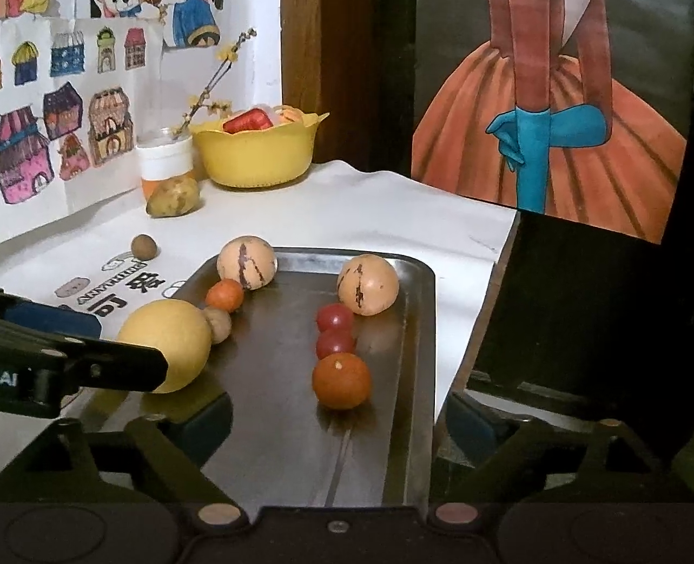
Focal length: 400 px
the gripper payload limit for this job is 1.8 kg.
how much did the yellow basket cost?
i can't tell what the yellow basket cost from a photo.
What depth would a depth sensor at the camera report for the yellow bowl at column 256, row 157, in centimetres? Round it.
53 centimetres
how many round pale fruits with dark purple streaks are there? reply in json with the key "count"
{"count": 2}
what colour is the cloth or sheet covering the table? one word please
white
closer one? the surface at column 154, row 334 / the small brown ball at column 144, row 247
the surface at column 154, row 334
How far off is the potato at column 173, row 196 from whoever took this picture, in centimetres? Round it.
47 centimetres
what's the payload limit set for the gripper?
the gripper payload limit is 1.8 kg.
